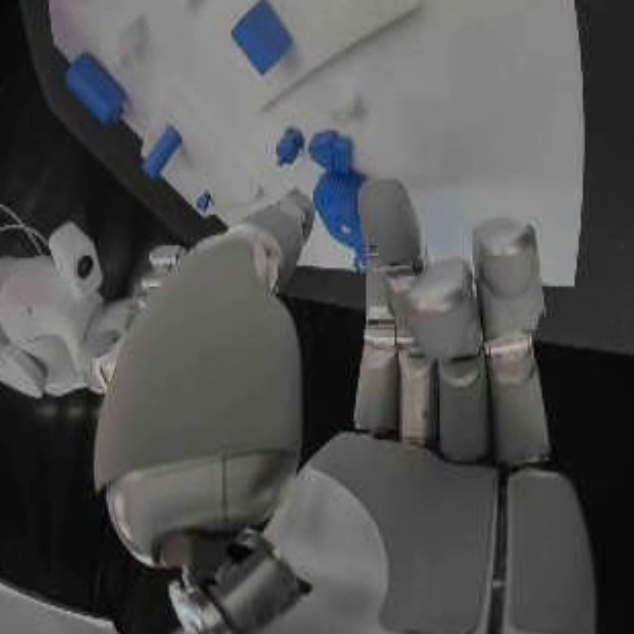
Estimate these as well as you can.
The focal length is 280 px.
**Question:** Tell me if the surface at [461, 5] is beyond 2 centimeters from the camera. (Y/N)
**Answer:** Y.

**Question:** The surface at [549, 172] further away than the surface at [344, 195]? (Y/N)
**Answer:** N.

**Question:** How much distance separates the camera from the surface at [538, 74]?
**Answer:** 6.4 centimeters.

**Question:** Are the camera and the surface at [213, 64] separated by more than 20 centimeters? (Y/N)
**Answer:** N.

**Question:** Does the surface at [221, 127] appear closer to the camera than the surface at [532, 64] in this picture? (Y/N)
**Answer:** N.

